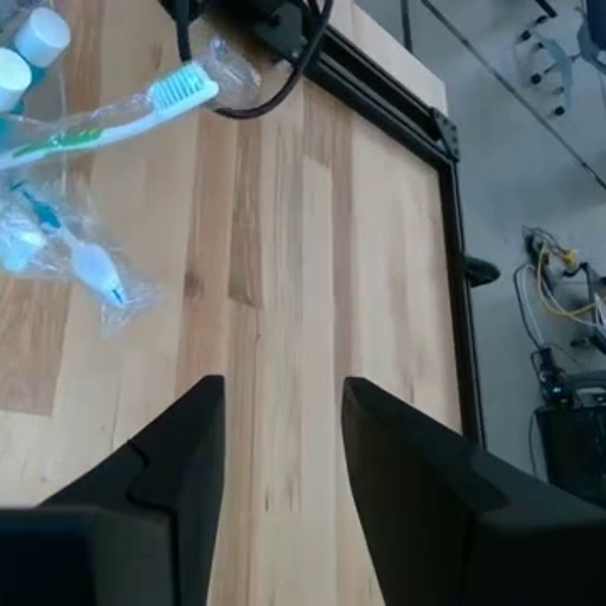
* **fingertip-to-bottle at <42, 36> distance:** 9.9 in
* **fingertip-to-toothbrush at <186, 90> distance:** 6.2 in
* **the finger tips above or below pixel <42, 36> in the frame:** below
